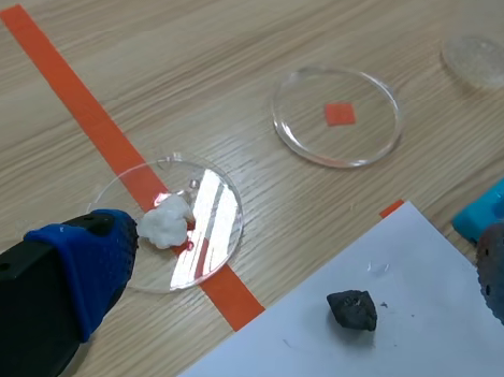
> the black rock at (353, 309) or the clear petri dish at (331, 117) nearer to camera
the black rock
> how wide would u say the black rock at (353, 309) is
2.4 centimetres
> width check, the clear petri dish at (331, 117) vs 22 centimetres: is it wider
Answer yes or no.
no
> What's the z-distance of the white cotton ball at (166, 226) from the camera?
23.5 centimetres
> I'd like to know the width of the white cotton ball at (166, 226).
2.9 centimetres
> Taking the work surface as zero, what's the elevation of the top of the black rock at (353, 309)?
1.9 centimetres
